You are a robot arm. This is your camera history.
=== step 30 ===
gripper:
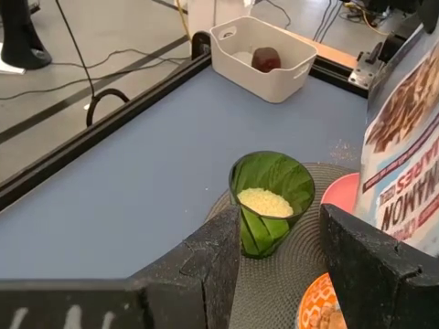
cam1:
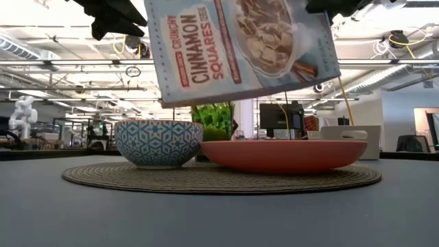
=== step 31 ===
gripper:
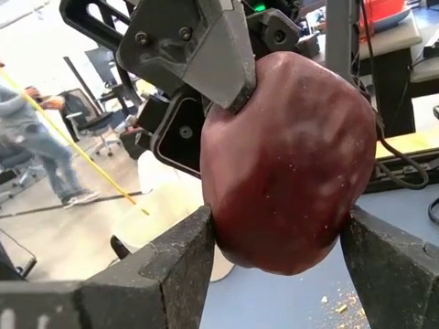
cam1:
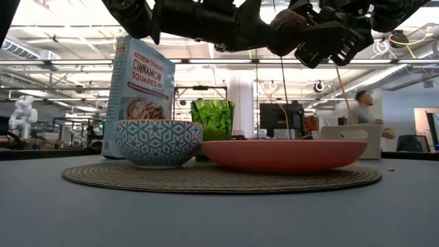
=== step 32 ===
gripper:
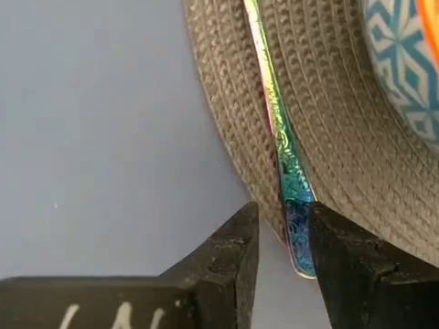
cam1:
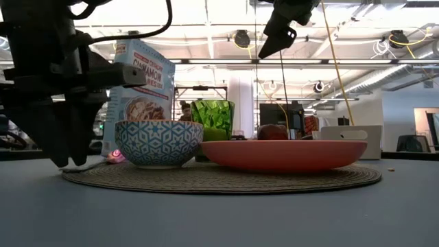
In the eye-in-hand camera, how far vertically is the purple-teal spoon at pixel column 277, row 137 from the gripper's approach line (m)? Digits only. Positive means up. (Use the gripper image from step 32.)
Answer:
+0.029
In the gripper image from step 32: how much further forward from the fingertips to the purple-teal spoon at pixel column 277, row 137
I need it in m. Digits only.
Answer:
0.008
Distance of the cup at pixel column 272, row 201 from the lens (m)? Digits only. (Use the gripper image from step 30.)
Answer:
0.355
